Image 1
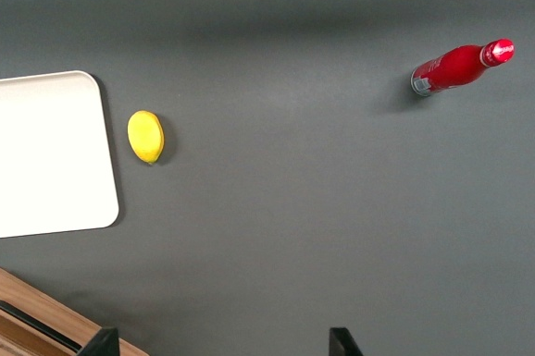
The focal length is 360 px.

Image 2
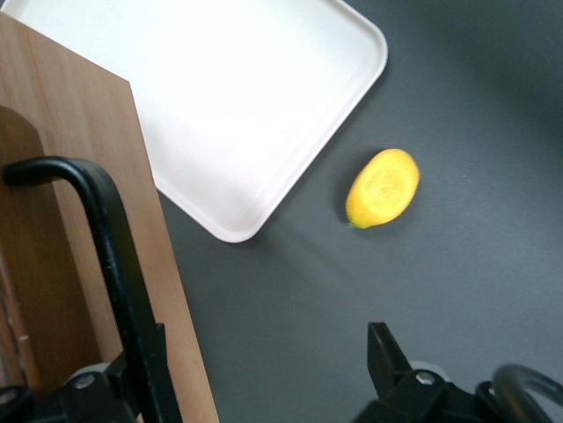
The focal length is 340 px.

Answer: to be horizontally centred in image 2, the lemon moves left.
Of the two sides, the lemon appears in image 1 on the left.
